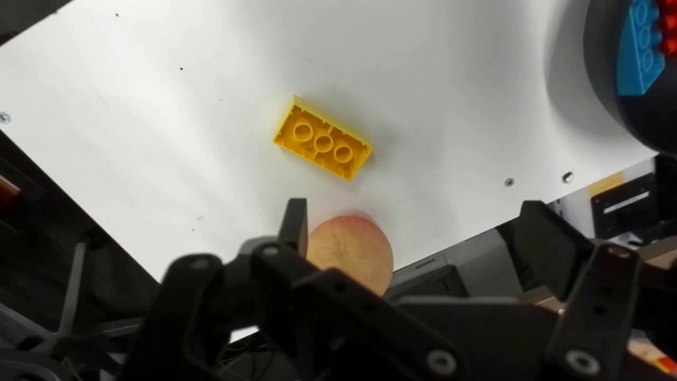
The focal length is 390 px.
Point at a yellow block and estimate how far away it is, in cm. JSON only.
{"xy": [313, 135], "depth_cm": 28.0}
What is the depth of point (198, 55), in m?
0.267
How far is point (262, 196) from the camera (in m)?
0.318
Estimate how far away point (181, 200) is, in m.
0.315
